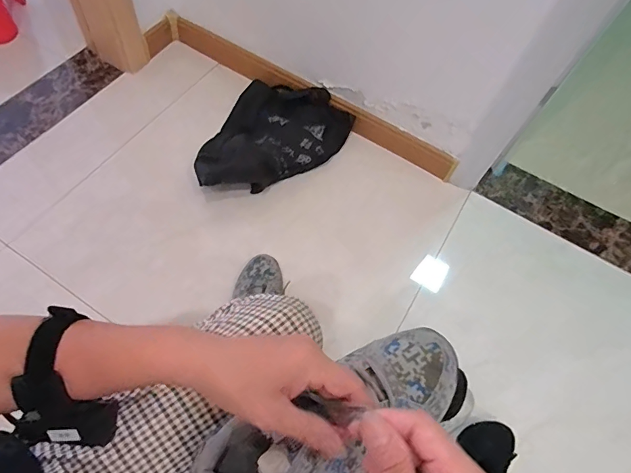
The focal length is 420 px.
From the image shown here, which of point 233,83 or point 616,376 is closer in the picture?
point 616,376

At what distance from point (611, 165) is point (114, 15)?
1418 millimetres

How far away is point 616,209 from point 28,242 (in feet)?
4.707

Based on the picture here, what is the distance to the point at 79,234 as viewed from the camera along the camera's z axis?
3.040 ft

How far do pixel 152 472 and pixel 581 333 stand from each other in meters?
0.930

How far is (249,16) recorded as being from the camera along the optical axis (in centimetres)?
134.1

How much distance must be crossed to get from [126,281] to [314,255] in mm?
414

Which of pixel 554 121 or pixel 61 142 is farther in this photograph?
pixel 554 121

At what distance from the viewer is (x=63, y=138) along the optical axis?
1077mm

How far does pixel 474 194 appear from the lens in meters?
1.121

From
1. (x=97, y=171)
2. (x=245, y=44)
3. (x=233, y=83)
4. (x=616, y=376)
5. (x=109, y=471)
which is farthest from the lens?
(x=245, y=44)

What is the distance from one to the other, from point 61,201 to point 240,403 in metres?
0.928

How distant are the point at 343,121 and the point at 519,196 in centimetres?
50.0

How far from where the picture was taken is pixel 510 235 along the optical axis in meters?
1.087

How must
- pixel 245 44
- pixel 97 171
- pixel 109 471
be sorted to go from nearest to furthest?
pixel 109 471 → pixel 97 171 → pixel 245 44

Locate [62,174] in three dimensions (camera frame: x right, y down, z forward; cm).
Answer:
(-63.1, -15.4, 101.6)

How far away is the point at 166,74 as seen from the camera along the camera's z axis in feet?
3.922

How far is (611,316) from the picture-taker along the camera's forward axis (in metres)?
0.992

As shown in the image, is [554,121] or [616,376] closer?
[616,376]

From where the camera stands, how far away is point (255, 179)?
3.098ft

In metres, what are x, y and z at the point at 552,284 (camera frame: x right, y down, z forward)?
(0.548, 0.112, 1.019)

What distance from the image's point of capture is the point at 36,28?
4.400ft

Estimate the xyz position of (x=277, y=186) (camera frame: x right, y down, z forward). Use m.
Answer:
(-0.095, -0.124, 1.037)
